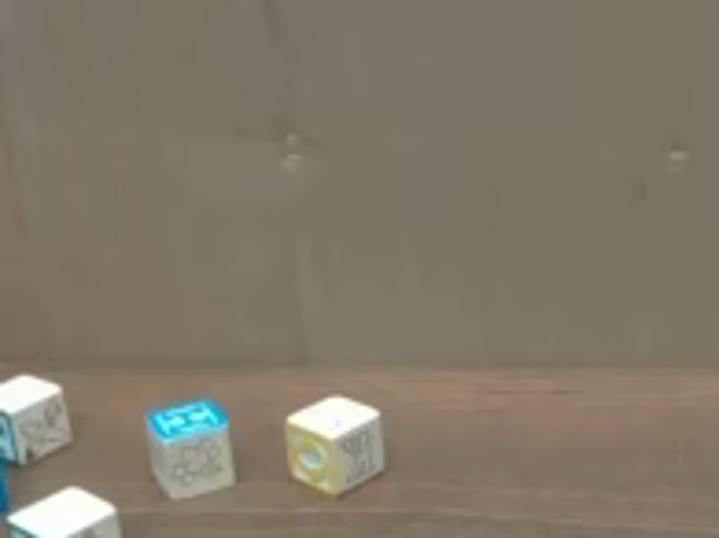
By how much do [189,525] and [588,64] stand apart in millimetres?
286

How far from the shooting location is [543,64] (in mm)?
588

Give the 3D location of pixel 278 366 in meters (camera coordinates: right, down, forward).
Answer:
(-0.043, 0.055, 0.665)

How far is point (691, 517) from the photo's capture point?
477mm

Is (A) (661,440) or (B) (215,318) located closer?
(A) (661,440)

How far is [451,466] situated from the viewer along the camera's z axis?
0.536m

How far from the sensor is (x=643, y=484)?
507mm

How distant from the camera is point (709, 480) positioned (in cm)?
50.6

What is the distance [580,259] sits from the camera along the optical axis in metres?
0.613

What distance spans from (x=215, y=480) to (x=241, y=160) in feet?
0.595

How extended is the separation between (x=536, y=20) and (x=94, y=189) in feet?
0.816

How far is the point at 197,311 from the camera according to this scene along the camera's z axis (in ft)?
2.186

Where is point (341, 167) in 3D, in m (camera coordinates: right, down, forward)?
(-0.008, -0.050, 0.625)

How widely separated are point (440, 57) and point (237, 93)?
4.14 inches

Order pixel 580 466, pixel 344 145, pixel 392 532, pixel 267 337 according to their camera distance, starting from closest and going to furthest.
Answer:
pixel 392 532, pixel 580 466, pixel 344 145, pixel 267 337

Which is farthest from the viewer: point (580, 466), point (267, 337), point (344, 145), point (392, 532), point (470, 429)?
point (267, 337)

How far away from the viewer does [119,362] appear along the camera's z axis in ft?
2.255

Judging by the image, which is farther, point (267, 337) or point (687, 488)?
point (267, 337)

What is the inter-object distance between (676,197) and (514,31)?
11.4cm

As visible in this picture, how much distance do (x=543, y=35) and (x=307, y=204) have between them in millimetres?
148

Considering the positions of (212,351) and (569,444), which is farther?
(212,351)

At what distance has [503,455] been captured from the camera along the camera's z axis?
543 millimetres

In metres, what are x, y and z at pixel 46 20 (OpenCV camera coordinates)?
(-0.155, -0.122, 0.633)
